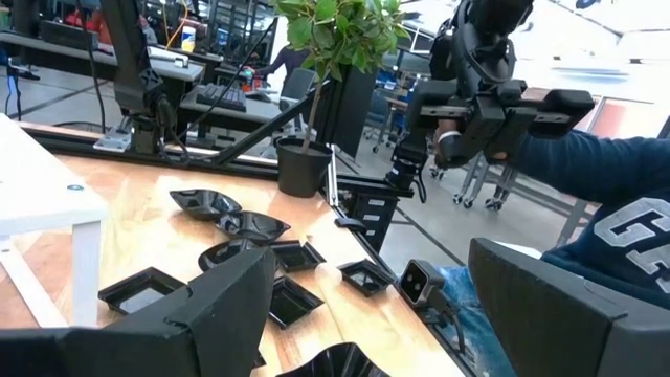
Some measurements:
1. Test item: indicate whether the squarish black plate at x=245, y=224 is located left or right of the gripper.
left
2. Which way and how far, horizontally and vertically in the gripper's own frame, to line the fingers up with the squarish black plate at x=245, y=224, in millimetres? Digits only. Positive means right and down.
-142, 150
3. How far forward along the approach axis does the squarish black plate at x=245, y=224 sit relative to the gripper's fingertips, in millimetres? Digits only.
336
